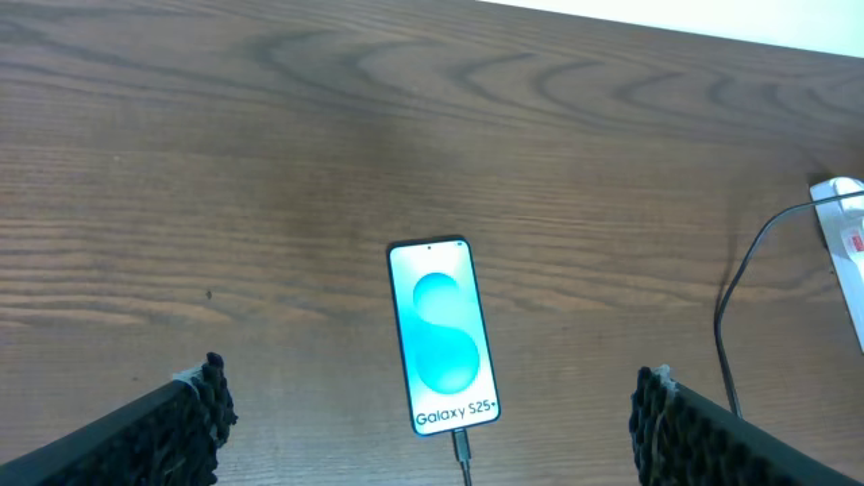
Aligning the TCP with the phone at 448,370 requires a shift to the right.
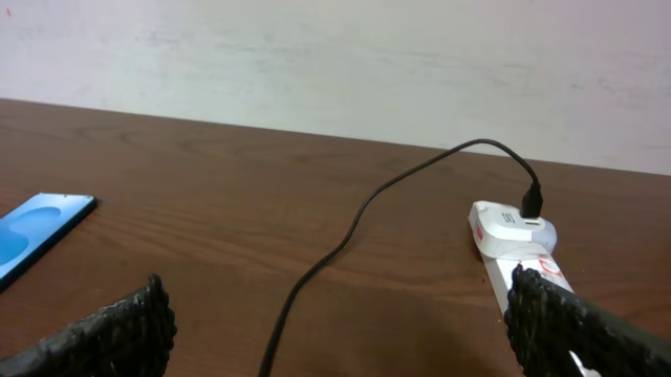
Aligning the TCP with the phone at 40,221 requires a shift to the left.
